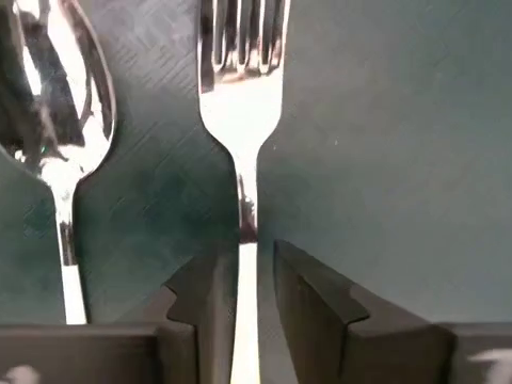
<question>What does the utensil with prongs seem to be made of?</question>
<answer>It seems to be made of metal.</answer>
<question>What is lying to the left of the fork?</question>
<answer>A spoon</answer>
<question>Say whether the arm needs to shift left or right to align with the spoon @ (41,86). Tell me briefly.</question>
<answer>Left for the spoon @ (41,86).</answer>
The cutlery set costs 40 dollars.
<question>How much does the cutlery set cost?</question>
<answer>The cutlery set costs 40 dollars.</answer>
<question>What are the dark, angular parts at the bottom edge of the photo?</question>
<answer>The gripper's jaws</answer>
